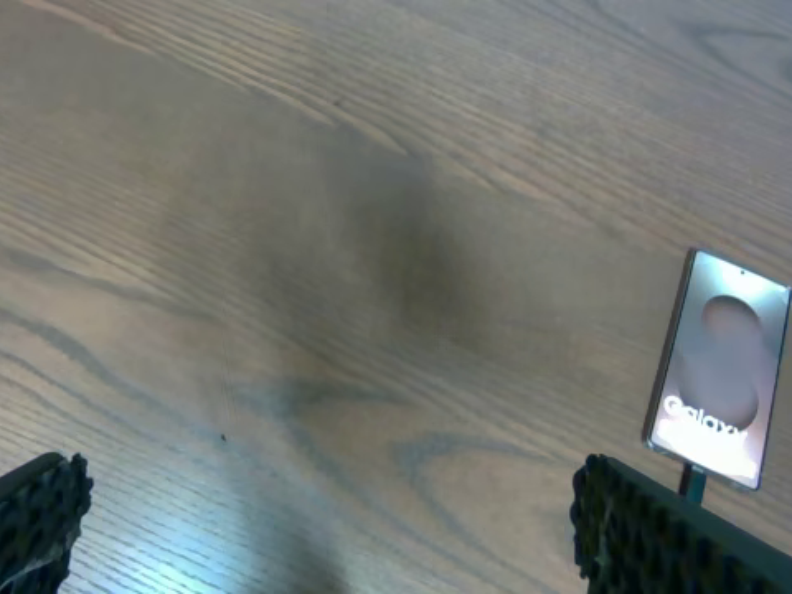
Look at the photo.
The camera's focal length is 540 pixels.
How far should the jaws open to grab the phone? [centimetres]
About 8.5 centimeters
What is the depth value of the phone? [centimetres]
About 38.8 centimeters
